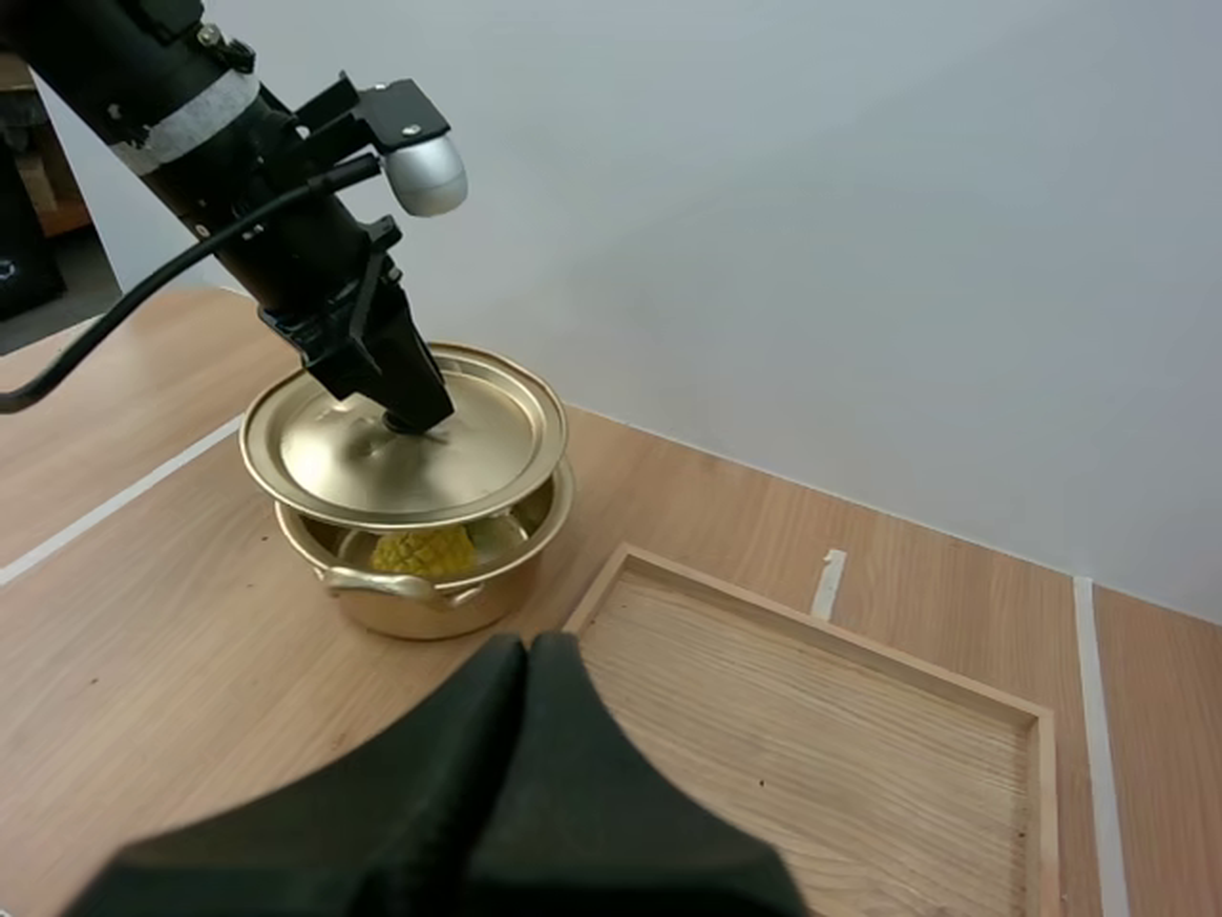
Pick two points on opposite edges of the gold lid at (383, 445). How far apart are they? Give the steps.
Real size ≈ 16.8 cm
Edge pixels: (252, 473), (563, 409)
Size in pixels = √((563 - 252)² + (473 - 409)²) = 318 px
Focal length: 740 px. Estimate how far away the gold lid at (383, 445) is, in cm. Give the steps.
Depth = focal length × real size / size in pixels = 740 × 16.8 / 318 = 39.1 cm
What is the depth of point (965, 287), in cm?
44.1
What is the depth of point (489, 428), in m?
0.415
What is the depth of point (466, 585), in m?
0.373
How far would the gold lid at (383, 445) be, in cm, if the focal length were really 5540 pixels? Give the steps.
Depth = focal length × real size / size in pixels = 5540 × 16.8 / 318 = 292.7 cm
